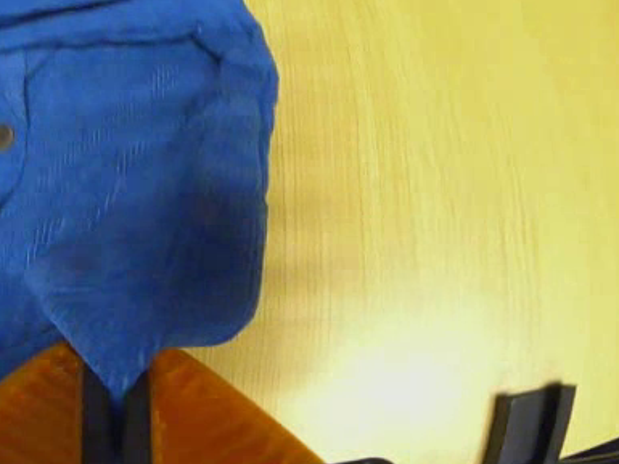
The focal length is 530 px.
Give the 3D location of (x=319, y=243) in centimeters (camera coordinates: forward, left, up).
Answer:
(32.7, -0.6, -0.8)

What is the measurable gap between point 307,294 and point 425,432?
136 millimetres

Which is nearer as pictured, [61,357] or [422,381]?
[61,357]

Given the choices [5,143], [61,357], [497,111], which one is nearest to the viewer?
[61,357]

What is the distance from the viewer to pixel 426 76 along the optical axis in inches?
14.06

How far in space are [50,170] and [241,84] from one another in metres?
0.146

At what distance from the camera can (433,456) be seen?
0.310m

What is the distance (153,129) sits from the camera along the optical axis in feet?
1.059

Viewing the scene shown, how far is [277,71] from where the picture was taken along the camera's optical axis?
0.334 m

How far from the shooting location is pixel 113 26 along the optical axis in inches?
13.03

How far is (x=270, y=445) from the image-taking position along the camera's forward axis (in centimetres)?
9.9

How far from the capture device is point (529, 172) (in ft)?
1.144

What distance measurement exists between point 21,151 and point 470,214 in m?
0.314

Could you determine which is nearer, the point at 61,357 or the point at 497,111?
the point at 61,357

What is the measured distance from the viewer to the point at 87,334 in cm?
12.9

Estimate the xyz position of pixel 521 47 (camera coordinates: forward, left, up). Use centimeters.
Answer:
(37.0, -18.5, 14.9)

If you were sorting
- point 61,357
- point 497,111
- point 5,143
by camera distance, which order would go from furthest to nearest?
point 497,111 > point 5,143 > point 61,357

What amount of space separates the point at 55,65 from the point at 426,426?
15.60 inches

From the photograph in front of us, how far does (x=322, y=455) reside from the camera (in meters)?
0.304

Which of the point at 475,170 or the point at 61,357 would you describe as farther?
the point at 475,170

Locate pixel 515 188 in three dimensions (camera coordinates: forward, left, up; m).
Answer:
(0.345, -0.149, 0.026)

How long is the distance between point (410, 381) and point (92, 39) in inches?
13.91

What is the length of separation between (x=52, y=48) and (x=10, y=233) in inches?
6.66
